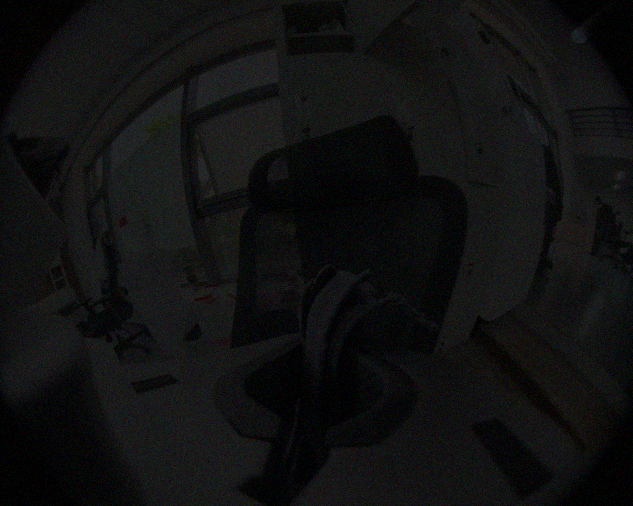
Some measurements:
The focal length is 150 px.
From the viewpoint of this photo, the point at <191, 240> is 123.5 centimetres away.
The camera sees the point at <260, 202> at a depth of 35.5 centimetres.
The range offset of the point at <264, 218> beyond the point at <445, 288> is 20.7 centimetres.
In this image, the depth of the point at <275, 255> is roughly 38.1 centimetres.
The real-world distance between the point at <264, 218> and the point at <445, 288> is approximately 43.5 centimetres.
